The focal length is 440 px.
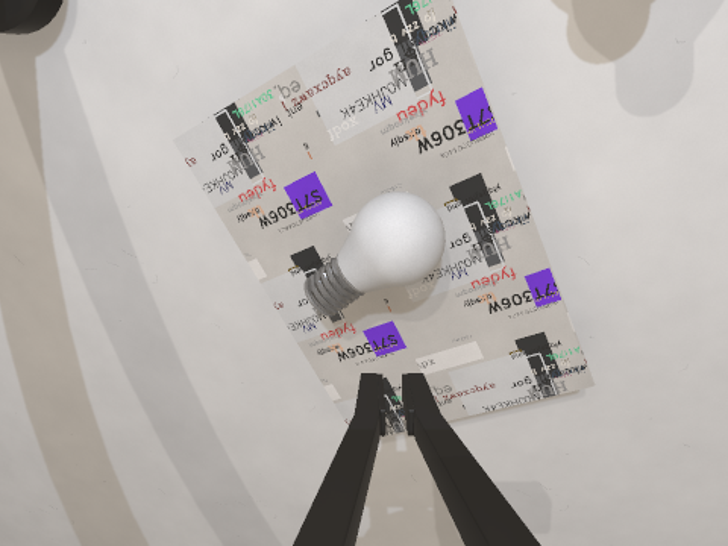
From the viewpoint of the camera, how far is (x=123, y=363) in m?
0.357

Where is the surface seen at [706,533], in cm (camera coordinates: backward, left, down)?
(-33.1, -25.1, 19.1)

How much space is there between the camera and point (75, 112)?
27.1 cm

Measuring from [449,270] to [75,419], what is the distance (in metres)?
0.376

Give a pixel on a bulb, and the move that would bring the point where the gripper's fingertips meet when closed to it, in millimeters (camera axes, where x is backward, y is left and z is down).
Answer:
[379,252], offset (-42, 3, -50)

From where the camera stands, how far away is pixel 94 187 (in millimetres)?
291

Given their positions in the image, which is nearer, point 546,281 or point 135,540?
point 546,281

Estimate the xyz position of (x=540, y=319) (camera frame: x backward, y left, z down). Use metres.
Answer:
(-0.252, -0.100, 0.026)

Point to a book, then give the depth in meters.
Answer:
(366, 146), 0.227 meters

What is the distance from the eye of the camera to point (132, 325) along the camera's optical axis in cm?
33.8

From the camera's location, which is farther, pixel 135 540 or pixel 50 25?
pixel 135 540

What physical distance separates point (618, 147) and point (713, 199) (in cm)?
5.7

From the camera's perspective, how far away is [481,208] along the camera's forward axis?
0.758 ft

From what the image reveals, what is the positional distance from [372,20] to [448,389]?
0.213m

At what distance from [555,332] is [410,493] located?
0.651ft

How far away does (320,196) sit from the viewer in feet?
0.794

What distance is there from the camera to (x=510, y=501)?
1.148 ft

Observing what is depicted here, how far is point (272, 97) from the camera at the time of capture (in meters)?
0.224

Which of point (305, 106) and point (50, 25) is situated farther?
point (50, 25)
